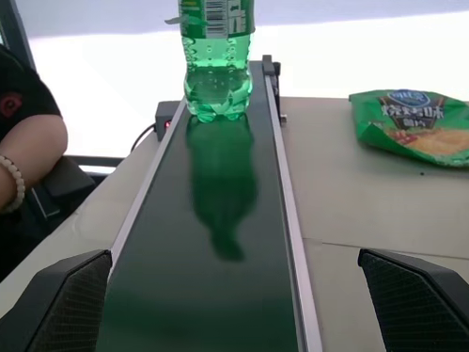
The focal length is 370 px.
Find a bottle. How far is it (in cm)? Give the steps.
Pixel: (217, 25)
Opposite edges: (186, 60), (248, 60)
Size in the image = 248 − 186 = 62 px
Actual size ≈ 5.4 cm
Depth = focal length × actual size ÷ size in the image = 370 × 5.4 ÷ 62 = 32.2 cm
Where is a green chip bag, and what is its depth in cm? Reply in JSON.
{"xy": [432, 127], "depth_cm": 40.8}
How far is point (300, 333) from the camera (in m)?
0.14
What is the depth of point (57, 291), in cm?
7.1
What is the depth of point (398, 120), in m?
0.42
